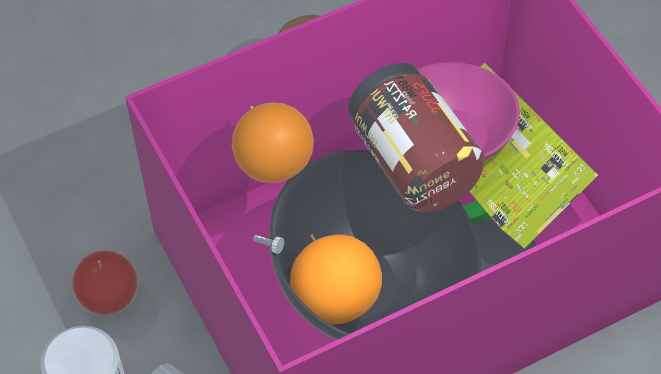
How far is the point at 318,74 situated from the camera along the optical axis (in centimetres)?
139.9

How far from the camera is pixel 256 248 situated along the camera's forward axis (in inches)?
57.42

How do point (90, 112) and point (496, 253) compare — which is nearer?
point (496, 253)

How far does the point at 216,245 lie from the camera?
57.52 inches

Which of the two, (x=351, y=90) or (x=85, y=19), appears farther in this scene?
(x=85, y=19)

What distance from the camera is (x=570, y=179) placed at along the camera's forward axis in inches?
52.21

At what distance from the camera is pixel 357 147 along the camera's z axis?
1.523 meters

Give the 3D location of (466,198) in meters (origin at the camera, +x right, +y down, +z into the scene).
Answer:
(0.135, 0.011, 1.487)

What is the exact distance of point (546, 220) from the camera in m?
1.340

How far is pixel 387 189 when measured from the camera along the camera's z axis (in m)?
1.391

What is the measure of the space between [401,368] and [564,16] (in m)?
0.363

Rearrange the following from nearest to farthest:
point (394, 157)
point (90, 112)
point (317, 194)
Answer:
point (394, 157)
point (317, 194)
point (90, 112)

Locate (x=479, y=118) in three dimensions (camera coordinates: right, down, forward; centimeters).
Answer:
(14.2, -6.5, 141.6)

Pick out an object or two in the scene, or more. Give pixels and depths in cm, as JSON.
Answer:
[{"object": "bolt", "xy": [273, 244], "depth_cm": 127.4}]

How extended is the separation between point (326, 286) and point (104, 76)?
451 millimetres

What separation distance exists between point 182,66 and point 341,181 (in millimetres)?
295

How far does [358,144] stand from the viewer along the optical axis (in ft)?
5.004

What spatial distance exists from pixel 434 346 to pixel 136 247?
36.0 cm
